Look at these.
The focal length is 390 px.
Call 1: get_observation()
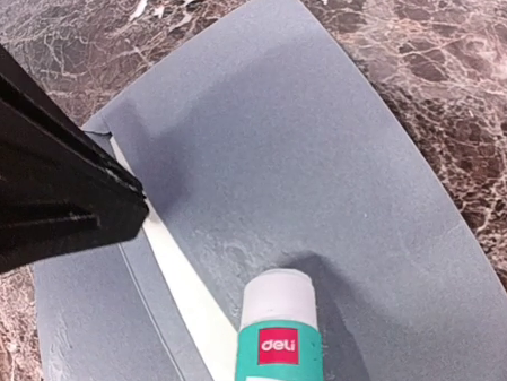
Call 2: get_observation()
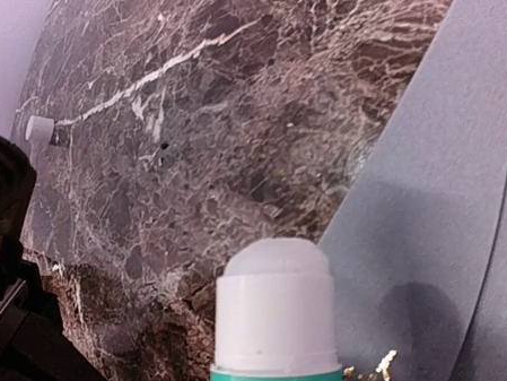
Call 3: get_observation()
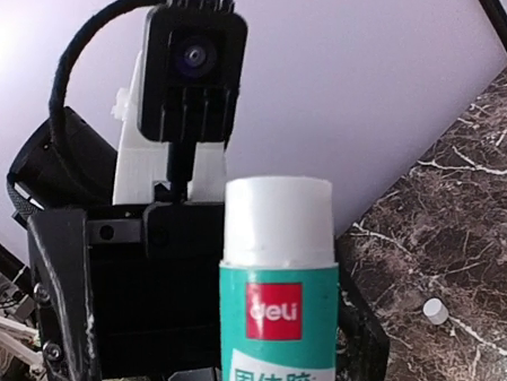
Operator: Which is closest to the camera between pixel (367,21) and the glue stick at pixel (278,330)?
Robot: the glue stick at pixel (278,330)
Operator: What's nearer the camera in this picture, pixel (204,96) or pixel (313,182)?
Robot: pixel (313,182)
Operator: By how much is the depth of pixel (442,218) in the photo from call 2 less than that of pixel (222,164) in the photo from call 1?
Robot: 5.4 cm
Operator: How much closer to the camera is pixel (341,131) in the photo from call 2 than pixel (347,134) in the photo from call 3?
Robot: 55.2 cm
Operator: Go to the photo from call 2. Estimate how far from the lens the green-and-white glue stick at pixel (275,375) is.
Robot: 5.5 cm
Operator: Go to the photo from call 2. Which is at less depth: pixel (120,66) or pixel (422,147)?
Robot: pixel (422,147)
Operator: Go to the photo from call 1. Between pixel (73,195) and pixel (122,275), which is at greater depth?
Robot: pixel (122,275)
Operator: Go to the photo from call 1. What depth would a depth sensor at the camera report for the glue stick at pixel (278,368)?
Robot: 8.0 cm
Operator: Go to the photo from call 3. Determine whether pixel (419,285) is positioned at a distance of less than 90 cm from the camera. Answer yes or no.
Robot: yes
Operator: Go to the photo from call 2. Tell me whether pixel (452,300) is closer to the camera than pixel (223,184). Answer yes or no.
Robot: yes
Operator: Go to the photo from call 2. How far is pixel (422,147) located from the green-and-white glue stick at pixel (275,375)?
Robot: 6.5 cm
